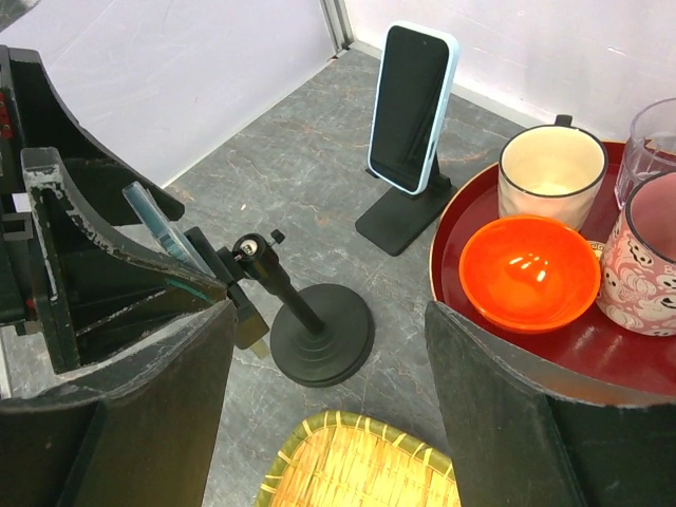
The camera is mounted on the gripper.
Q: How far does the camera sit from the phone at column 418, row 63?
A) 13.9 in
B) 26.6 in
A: A)
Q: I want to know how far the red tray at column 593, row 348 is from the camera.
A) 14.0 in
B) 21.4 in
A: A)
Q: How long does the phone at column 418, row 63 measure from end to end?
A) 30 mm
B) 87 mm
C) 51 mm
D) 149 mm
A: D)
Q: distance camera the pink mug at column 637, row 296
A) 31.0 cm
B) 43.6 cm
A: A)
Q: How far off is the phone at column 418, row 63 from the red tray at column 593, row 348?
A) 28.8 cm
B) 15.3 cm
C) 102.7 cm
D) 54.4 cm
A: A)
